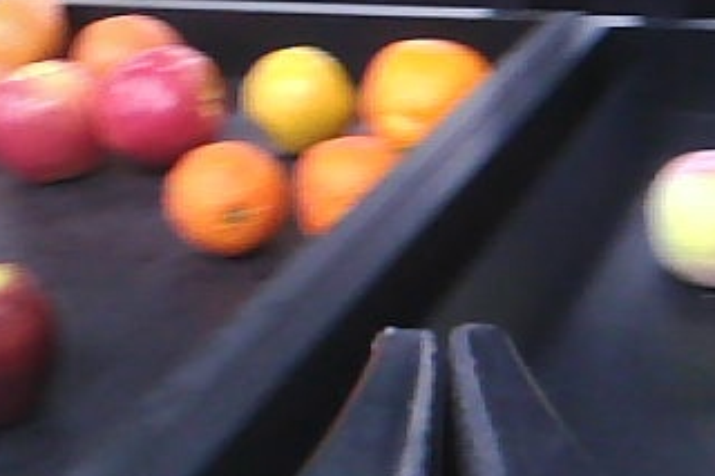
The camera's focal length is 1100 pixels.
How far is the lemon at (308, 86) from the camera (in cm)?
84.4
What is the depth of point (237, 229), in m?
0.703
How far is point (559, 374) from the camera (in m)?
0.575
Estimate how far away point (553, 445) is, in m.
0.092
